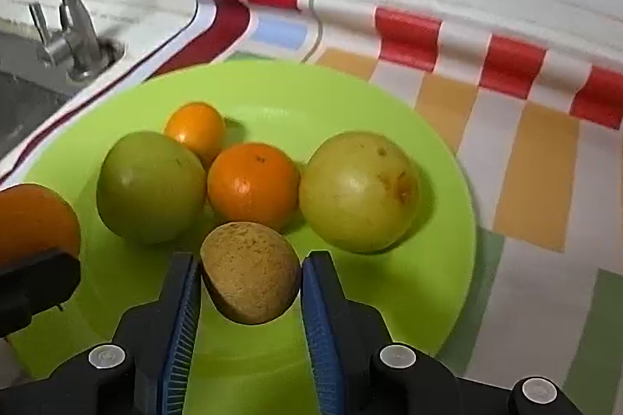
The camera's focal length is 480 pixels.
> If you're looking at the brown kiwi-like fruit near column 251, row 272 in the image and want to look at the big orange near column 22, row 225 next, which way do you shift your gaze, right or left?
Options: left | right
left
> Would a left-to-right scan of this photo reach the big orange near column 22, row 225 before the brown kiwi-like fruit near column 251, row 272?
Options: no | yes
yes
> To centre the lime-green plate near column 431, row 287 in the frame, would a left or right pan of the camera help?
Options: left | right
right
